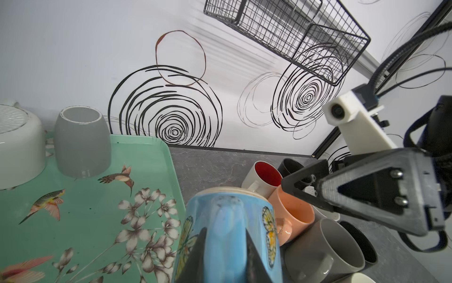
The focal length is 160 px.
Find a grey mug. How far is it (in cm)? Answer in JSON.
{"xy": [324, 255], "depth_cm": 25.8}
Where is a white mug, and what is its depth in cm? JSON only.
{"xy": [267, 175], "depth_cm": 44.0}
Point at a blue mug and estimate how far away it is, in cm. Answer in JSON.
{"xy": [228, 250], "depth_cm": 7.0}
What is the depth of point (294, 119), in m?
0.659
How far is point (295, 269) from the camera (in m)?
0.304
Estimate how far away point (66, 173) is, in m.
0.281
